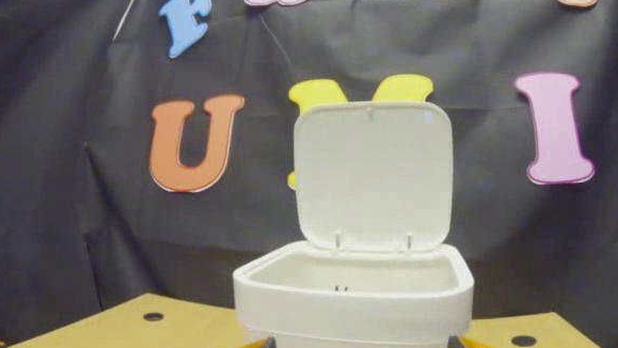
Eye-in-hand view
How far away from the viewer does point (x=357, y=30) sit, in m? 0.825 meters
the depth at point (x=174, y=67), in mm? 988 millimeters
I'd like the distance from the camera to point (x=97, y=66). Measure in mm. 995 millimeters
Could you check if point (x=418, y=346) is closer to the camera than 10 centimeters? no
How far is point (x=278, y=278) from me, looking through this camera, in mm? 335 millimeters
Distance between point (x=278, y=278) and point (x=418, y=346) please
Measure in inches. 6.6 inches
